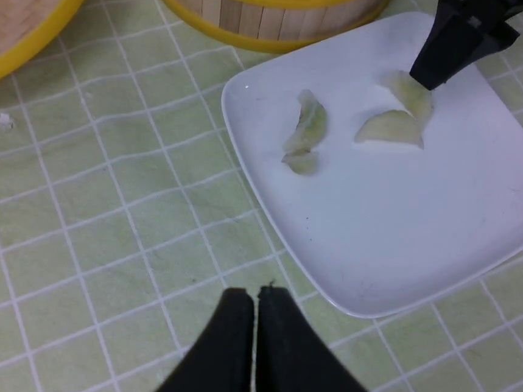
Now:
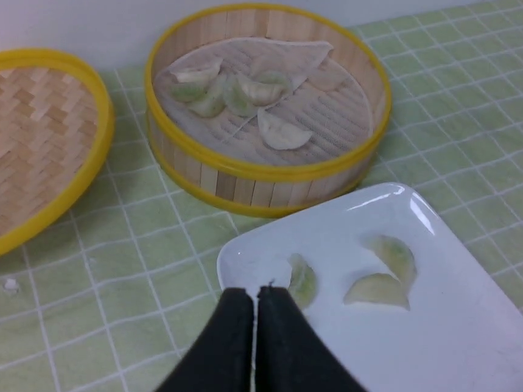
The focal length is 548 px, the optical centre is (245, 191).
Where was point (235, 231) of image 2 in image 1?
[241, 66]
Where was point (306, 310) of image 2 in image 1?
[315, 148]
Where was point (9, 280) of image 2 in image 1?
[2, 115]
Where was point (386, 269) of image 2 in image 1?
[402, 107]
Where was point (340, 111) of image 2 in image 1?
out of view
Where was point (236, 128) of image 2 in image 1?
out of view
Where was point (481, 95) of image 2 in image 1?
out of view
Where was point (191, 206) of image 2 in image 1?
[193, 39]
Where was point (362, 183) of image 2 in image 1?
[381, 14]
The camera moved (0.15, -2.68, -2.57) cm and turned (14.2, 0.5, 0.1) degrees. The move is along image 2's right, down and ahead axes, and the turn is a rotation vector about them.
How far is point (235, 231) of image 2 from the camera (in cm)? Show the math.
In image 1: (241, 66)
Lens distortion: small
Corrected for the turn = (241, 66) rotated by (-14.2, -0.5, -0.1) degrees = (236, 204)
Shift in y = 204 - 231 = -27 px
Pixels from centre = 204 - 191 = 13 px
Depth = (focal length * move down - pixels from centre * move ahead) / shift = (548 * (-2.68) - 13 * (-2.57)) / (-27) = (-1468.64 - (-33.41)) / (-27) = -1435.23 / (-27) = 53.2 cm
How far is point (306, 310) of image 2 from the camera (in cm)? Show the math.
In image 1: (315, 148)
Lens distortion: small
Corrected for the turn = (315, 148) rotated by (-14.2, -0.5, -0.1) degrees = (311, 285)
Shift in y = 285 - 310 = -25 px
Pixels from centre = 285 - 191 = 94 px
Depth = (focal length * move down - pixels from centre * move ahead) / shift = (548 * (-2.68) - 94 * (-2.57)) / (-25) = (-1468.64 - (-241.58)) / (-25) = -1227.06 / (-25) = 49.1 cm
